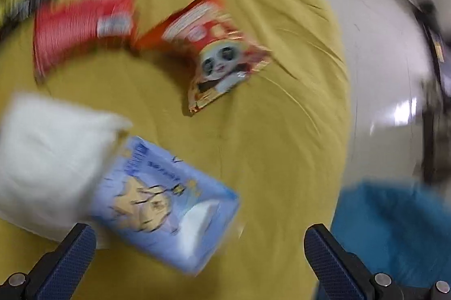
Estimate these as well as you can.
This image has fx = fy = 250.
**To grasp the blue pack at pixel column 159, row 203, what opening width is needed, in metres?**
~0.102m

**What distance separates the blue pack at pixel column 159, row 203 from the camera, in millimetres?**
~177mm

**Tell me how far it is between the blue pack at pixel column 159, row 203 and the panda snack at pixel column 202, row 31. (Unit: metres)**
~0.146m

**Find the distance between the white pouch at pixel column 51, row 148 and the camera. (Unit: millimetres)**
~166mm

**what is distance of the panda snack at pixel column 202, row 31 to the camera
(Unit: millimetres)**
~197mm

